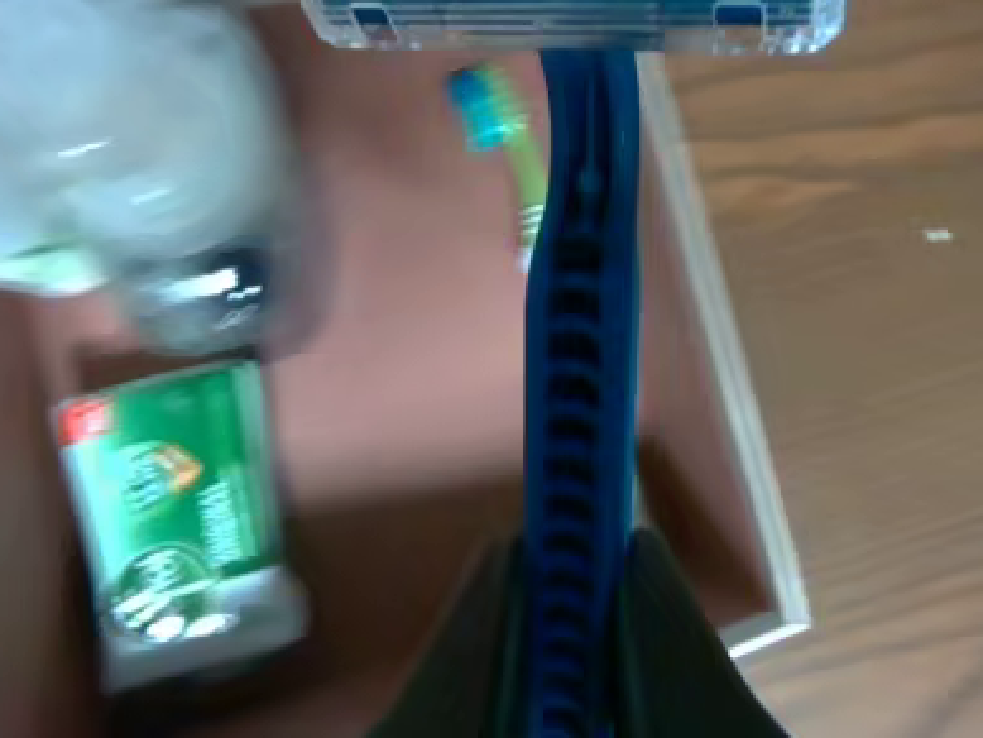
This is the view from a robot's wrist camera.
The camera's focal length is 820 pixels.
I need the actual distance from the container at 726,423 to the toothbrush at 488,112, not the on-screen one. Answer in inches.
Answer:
5.4 in
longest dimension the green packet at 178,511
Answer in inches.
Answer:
3.5 in
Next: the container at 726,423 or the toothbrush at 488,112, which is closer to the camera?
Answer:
The container
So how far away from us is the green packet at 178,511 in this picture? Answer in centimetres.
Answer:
23.6 cm
